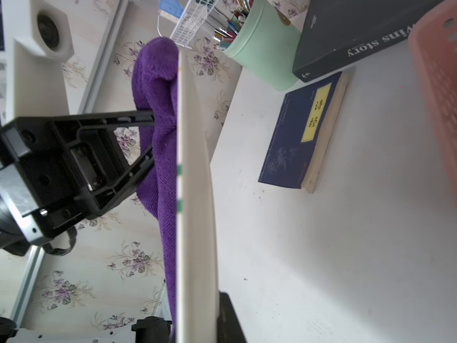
Locate the cloth with one point.
Answer:
column 163, row 159
